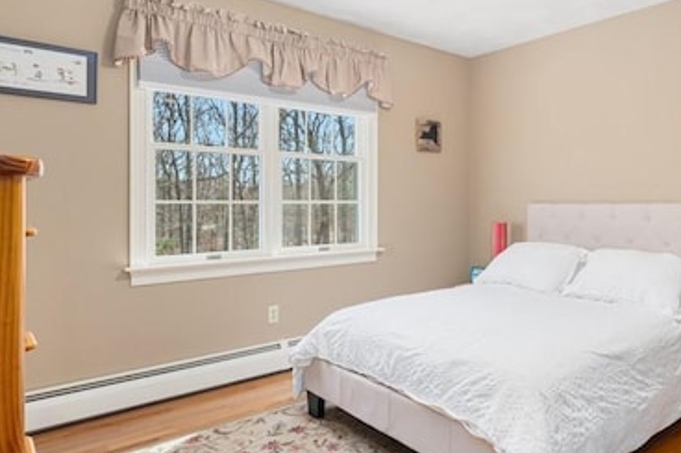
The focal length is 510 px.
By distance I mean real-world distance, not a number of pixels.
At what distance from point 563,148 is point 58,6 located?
10.7 ft

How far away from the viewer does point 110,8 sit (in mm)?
3020

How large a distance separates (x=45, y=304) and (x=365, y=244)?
79.2 inches

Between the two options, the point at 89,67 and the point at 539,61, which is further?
the point at 539,61

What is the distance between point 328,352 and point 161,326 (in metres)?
1.13

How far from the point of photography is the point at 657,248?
9.90 feet

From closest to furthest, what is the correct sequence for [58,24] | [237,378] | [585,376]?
1. [585,376]
2. [58,24]
3. [237,378]

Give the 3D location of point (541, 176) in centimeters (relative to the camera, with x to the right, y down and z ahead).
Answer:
(162, -40, 389)

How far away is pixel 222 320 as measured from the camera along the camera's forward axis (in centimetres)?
342

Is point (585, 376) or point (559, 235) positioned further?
point (559, 235)

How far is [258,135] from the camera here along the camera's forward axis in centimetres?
357

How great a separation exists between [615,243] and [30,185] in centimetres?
343

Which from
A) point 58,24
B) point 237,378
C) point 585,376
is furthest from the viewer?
point 237,378

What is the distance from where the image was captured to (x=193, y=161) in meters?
3.39

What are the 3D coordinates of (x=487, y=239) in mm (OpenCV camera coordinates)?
(1334, 115, 4441)

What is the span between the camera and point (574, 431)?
168cm

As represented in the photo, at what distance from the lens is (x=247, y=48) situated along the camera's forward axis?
11.0ft

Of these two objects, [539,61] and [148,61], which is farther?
[539,61]

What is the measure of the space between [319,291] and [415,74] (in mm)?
1925

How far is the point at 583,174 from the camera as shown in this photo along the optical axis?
11.7 ft

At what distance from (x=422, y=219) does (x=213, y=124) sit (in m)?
1.80

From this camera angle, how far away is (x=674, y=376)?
2.20m

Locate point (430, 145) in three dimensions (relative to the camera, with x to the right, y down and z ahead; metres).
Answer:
(0.78, -0.69, 4.26)
